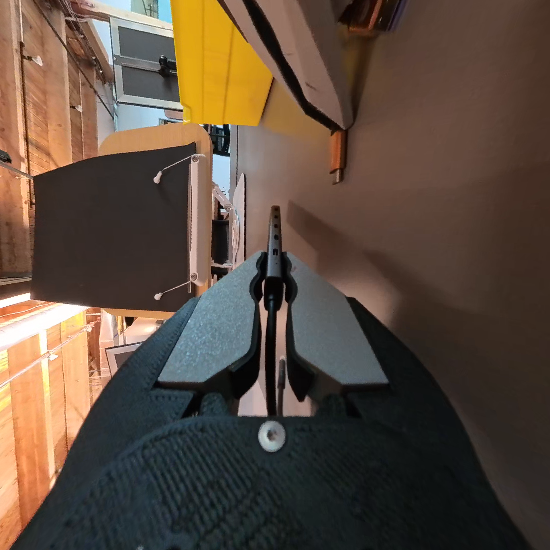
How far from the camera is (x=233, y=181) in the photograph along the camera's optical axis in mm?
615

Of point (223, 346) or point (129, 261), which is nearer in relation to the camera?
point (223, 346)

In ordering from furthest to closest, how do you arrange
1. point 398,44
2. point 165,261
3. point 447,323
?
1. point 165,261
2. point 398,44
3. point 447,323

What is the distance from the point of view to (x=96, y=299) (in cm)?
44.7

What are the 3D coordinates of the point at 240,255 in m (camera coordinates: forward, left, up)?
(0.477, 0.071, 0.041)

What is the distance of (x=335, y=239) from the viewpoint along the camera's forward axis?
0.145m

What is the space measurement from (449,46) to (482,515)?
128 millimetres

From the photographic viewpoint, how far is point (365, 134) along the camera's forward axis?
0.389 ft

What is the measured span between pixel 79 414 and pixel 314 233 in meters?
6.712

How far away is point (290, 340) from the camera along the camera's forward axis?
0.076 m

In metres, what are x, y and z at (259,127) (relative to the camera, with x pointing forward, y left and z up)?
(0.344, 0.024, 0.221)

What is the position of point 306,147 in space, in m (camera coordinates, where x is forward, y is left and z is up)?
(0.185, -0.025, 0.102)

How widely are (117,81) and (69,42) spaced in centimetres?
666.4

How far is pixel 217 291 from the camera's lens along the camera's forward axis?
9.8 cm

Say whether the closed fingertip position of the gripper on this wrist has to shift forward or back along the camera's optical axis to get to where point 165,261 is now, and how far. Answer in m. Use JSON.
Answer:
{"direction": "forward", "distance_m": 0.252}

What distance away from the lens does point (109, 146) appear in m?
0.435

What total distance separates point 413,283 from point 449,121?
5.7 cm

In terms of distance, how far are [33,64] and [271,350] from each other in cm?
636.8

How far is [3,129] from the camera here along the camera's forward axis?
308.2 cm

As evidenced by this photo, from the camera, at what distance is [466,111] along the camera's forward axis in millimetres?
73

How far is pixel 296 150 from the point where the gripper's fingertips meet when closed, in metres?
0.111

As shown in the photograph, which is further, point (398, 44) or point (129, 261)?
point (129, 261)

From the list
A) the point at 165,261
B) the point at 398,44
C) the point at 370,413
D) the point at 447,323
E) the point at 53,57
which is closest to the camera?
the point at 370,413

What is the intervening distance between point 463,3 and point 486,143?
0.160 feet

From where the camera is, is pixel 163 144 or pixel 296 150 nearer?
pixel 296 150

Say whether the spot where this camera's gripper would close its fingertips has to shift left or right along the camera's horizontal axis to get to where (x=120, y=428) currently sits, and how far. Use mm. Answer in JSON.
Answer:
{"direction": "left", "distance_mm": 36}

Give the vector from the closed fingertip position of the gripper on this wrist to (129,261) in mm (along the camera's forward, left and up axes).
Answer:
(273, 268, 10)
